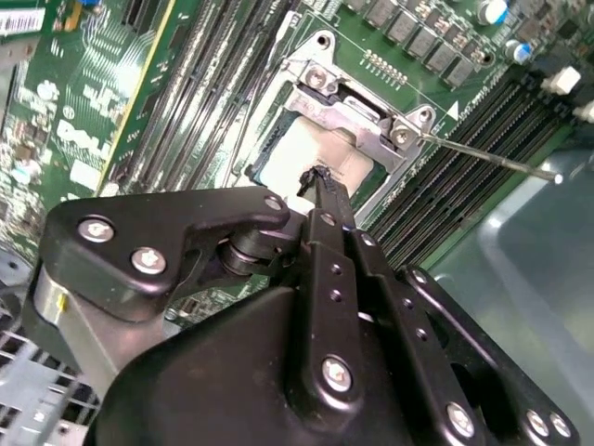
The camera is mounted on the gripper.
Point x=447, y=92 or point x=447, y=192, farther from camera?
Point x=447, y=192

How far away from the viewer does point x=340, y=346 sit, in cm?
Approx. 7 centimetres

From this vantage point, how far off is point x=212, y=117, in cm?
Approx. 17 centimetres

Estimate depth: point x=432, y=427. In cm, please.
Approx. 6 centimetres

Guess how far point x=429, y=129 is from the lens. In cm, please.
Approx. 17 centimetres

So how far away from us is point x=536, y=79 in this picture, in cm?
Approx. 15 centimetres

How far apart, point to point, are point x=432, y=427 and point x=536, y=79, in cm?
Approx. 14 centimetres

